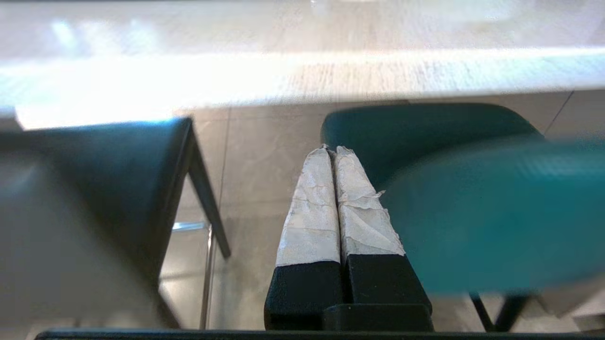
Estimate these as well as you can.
Query: Relative to the point at x=138, y=272, how far back does the point at x=152, y=182 sit? Roughly is fine.
Result: 14 centimetres
Query: Relative to the point at x=470, y=74, how far back does the point at x=186, y=298 sit? Roughly is fine.
Result: 69 centimetres
Query: what depth is the point at x=93, y=99 at
Roughly is fine.
Result: 23 centimetres
Query: If I drew a straight line from the point at x=32, y=221 to the point at x=138, y=272, how long would it be? Roughly is fine.
Result: 15 centimetres
Query: Distance of the point at x=186, y=298 relative to the point at x=120, y=89? Roughly is fine.
Result: 87 centimetres
Query: Work out how far the point at x=32, y=221 is from the camera's viewpoint. Roughly is fine.
Result: 25 centimetres
Query: Please compute the straight-line distance between the point at x=93, y=99 and the point at x=470, y=74. Roughly is fine.
Result: 30 centimetres
Query: Where along the depth axis is the point at x=120, y=89, counting from the camera? Roughly is fine.
Result: 23 centimetres
